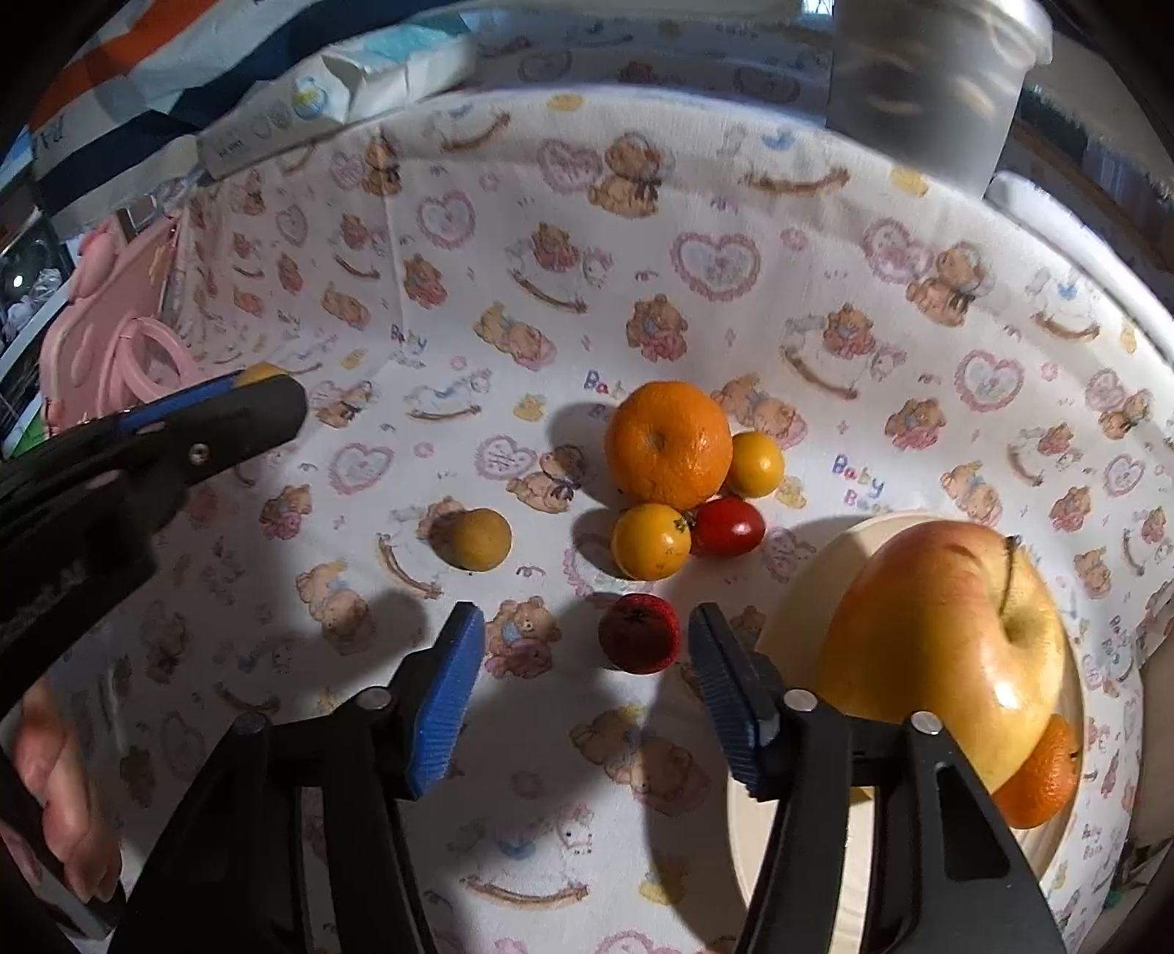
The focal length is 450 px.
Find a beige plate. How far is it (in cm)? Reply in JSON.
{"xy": [792, 634], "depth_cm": 13.2}
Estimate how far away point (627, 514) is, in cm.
15.9
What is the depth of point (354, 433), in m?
0.21
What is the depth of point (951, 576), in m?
0.08
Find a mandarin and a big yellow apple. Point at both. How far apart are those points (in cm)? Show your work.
Mandarin: at (666, 445), depth: about 15.7 cm
Big yellow apple: at (947, 624), depth: about 7.6 cm
Difference across the image: about 7.3 cm
Depth difference = 15.7 - 7.6 = 8.1 cm
Distance = sqrt(difference across the image^2 + depth difference^2) = sqrt(7.3^2 + 8.1^2) = 10.9 cm
